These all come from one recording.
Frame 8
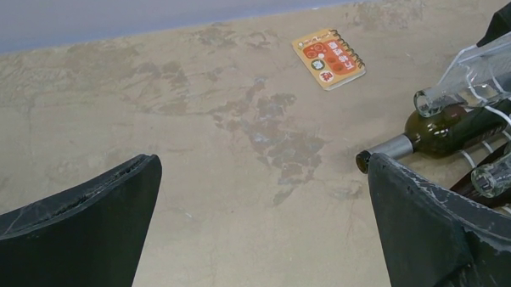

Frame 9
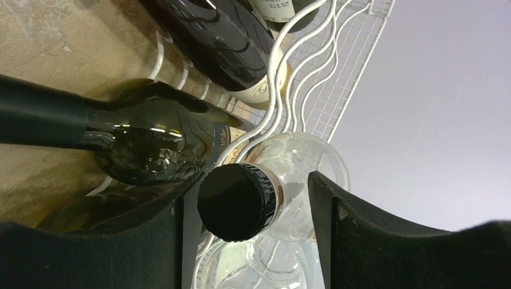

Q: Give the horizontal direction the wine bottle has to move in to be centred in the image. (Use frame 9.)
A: Right
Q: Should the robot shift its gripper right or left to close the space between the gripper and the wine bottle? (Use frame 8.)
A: Right
